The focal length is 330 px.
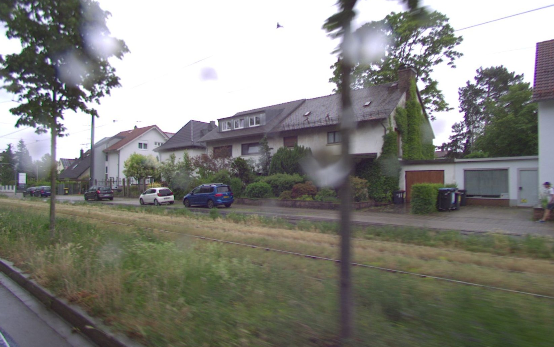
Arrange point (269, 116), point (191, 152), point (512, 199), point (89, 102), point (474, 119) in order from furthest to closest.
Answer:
point (474, 119) → point (191, 152) → point (269, 116) → point (512, 199) → point (89, 102)

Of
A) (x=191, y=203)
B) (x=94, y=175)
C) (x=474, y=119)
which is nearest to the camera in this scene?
(x=191, y=203)

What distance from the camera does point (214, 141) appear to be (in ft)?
116

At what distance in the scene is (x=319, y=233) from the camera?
11374mm

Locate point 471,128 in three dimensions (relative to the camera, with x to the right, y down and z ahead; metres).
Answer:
(32.50, -7.30, 56.69)

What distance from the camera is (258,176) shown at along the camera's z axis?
3584 cm

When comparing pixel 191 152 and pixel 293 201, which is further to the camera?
pixel 191 152

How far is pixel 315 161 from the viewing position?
89.2 ft

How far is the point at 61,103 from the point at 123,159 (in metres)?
48.5

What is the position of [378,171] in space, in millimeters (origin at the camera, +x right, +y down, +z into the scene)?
(7478, -168, 24753)

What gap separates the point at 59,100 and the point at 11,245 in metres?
3.27

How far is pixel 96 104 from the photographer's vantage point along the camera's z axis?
24.8 feet

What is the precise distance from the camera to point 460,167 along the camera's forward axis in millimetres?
22860

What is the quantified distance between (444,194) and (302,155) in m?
11.1

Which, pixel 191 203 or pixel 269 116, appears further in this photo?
pixel 269 116

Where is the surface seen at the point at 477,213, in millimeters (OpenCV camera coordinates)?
(10722, 2086, 18135)

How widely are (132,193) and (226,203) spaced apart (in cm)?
2655

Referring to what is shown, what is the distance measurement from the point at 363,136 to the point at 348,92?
2402 centimetres

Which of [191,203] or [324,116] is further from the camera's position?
[324,116]

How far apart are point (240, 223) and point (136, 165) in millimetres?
31644

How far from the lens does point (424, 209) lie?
1790 cm

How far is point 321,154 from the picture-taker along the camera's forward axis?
28.1 m

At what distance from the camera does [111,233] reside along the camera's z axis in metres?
10.2
